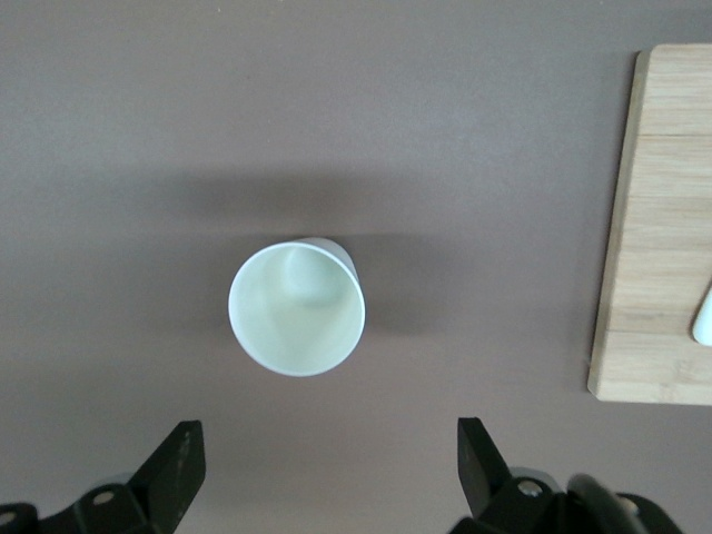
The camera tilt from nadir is 13 deg.
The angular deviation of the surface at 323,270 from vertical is 89 deg.
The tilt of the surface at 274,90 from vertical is 90 deg.
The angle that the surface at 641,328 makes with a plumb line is 89 deg.
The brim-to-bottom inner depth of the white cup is 79 mm.
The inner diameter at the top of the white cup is 70 mm.
